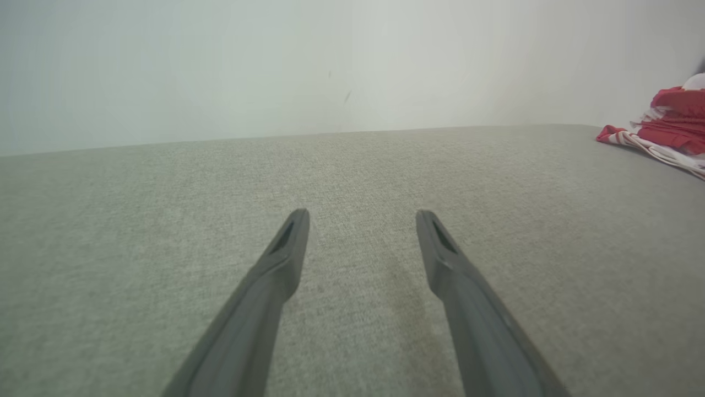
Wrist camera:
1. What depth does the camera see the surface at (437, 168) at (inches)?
8.5
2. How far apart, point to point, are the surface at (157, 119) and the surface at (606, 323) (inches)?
20.0
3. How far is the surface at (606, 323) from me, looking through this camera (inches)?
4.3
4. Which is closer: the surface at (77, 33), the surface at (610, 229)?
surface at (610, 229)
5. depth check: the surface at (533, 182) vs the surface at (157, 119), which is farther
surface at (157, 119)
